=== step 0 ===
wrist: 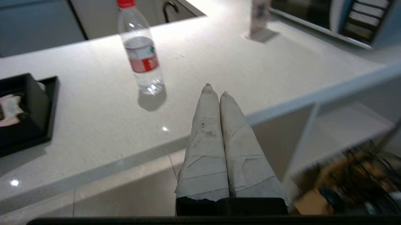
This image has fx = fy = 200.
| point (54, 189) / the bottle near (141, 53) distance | 11.5 in. |
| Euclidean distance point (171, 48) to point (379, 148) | 40.8 in. |
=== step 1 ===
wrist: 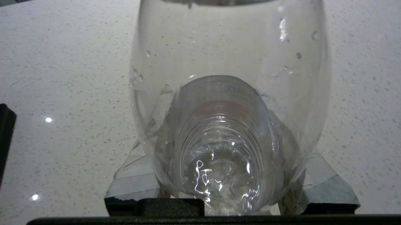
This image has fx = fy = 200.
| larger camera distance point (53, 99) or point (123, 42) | Point (123, 42). |
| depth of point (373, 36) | 10.3 in. |
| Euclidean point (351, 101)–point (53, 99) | 14.2 in. |
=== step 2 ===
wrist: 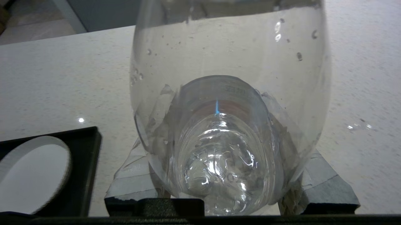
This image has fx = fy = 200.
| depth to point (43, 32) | 88.4 in. |
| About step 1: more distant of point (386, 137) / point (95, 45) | Point (95, 45). |
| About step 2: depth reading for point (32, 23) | 94.1 in. |
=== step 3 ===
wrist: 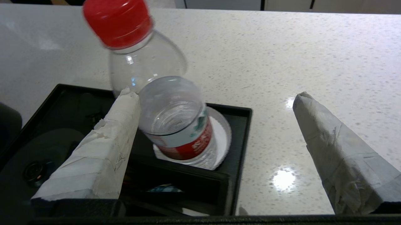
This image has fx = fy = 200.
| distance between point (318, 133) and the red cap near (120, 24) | 4.4 in. |
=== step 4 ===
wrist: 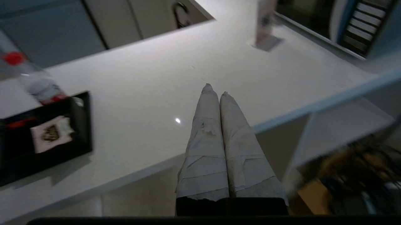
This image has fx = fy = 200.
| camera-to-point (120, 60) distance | 30.6 in. |
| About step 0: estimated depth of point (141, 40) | 16.0 in. |
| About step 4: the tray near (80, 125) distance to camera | 19.3 in. |
